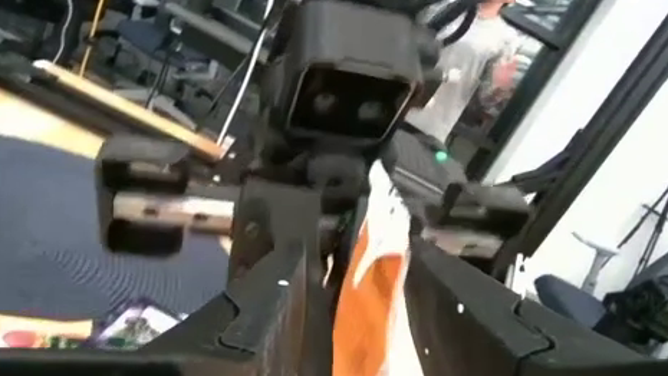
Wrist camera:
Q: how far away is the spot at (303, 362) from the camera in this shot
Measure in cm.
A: 15.4 centimetres.
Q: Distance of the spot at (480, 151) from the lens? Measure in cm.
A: 354.5 centimetres.
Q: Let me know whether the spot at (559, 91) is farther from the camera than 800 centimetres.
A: No.
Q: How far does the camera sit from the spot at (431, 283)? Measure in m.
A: 0.084 metres.
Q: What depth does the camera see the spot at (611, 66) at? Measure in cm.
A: 304.9 centimetres.
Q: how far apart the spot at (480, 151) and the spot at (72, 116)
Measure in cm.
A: 329.2 centimetres.
